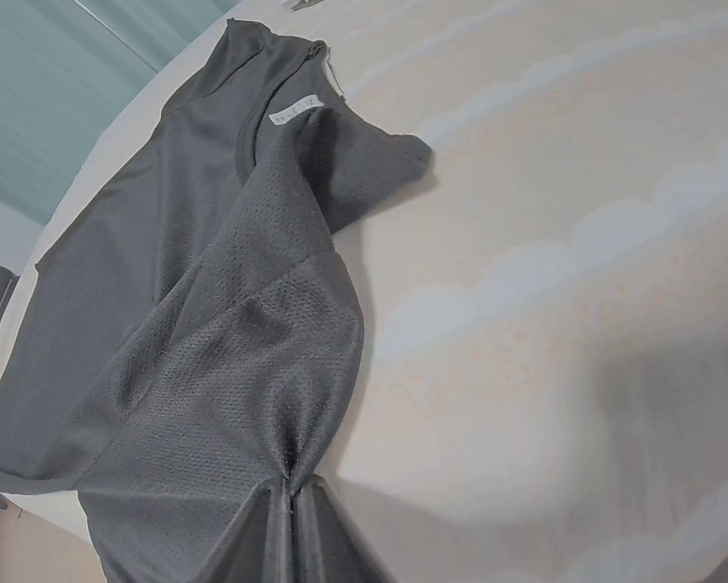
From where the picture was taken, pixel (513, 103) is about 117 millimetres away.
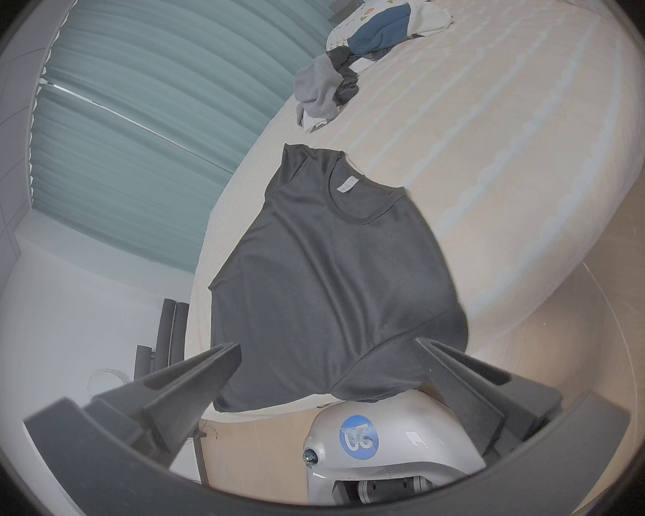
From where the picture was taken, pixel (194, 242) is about 2025 millimetres away.
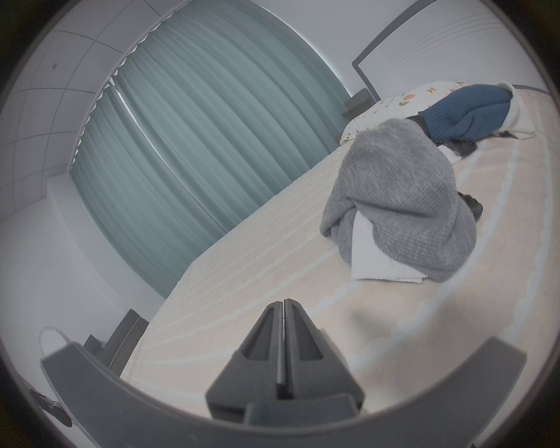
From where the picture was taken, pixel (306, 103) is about 1073 millimetres away.
